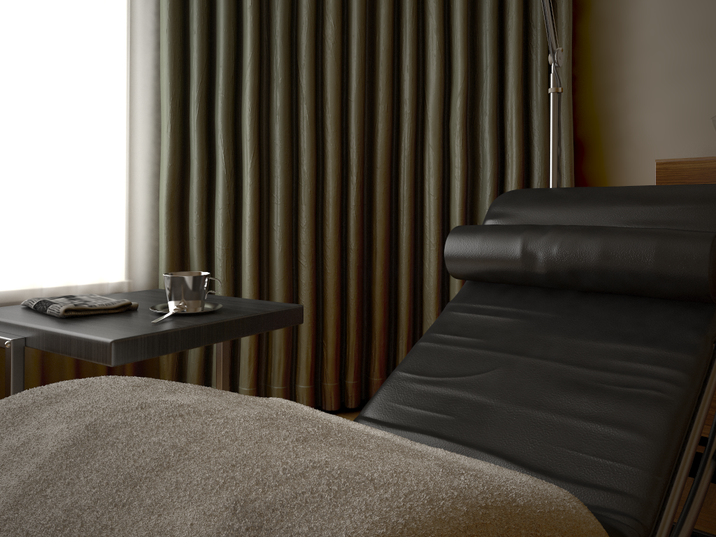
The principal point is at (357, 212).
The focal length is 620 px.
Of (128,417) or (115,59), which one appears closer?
(128,417)

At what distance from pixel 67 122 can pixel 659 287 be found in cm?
181

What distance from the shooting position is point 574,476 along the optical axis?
926 mm

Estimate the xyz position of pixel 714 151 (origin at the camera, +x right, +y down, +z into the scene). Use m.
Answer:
(1.23, -0.21, 2.14)

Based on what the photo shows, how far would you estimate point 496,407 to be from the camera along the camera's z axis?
1107mm

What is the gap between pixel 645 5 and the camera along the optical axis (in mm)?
2292

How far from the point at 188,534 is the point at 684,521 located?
0.83 meters

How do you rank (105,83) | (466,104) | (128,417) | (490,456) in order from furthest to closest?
1. (466,104)
2. (105,83)
3. (490,456)
4. (128,417)

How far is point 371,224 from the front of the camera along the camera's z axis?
2311 mm

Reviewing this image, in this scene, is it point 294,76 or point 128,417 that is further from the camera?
point 294,76

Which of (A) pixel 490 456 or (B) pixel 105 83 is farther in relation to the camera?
(B) pixel 105 83

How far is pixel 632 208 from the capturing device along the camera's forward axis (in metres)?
1.33

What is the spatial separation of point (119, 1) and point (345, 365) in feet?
5.06

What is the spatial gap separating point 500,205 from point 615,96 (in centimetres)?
110

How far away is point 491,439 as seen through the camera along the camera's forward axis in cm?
104

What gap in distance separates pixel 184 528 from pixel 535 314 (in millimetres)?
989

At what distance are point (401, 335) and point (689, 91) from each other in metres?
1.36

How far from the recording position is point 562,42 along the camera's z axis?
2269mm

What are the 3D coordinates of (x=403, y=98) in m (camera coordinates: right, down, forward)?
(0.17, -0.43, 2.29)

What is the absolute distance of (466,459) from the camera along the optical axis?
2.47 ft

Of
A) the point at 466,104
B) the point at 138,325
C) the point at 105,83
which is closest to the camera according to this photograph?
the point at 138,325

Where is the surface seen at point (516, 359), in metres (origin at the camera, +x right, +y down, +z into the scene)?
(0.31, 0.28, 1.20)

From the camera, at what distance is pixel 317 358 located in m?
2.28
